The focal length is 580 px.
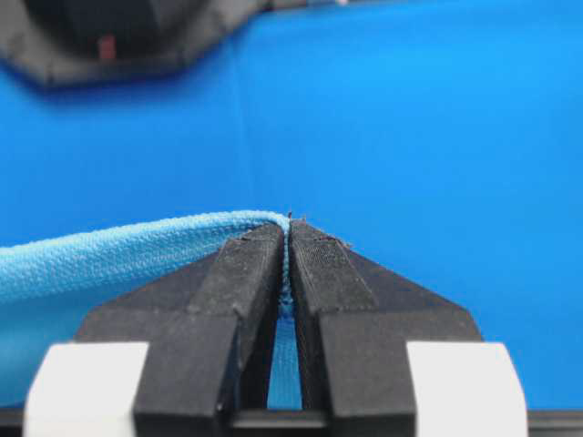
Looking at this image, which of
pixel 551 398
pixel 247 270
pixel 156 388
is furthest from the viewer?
pixel 551 398

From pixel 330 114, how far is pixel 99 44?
0.156m

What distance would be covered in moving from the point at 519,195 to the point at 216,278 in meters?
0.244

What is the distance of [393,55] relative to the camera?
376 millimetres

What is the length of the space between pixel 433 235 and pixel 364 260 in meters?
0.184

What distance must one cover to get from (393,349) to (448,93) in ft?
0.989

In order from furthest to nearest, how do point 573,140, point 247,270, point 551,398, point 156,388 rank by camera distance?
point 573,140
point 551,398
point 247,270
point 156,388

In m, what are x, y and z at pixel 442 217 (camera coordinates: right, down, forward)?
(0.084, 0.001, 0.303)

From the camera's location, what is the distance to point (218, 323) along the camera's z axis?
8.9 cm

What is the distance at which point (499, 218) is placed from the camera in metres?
0.301

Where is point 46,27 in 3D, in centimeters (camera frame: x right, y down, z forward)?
(-15.5, -12.3, 37.9)

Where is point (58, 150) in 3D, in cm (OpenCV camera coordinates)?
(-13.2, -3.8, 34.3)

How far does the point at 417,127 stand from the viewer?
13.36 inches

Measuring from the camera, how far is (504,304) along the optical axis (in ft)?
0.896

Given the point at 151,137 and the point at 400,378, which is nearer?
the point at 400,378

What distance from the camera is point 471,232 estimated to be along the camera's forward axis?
0.297 m

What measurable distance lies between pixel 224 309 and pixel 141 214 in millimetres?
230

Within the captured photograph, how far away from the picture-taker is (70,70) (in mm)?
366

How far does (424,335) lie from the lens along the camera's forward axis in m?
0.083

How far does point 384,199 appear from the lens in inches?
12.24

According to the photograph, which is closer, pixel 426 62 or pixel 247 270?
pixel 247 270

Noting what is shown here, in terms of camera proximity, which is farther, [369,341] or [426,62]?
[426,62]

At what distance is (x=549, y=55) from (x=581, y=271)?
0.159 metres
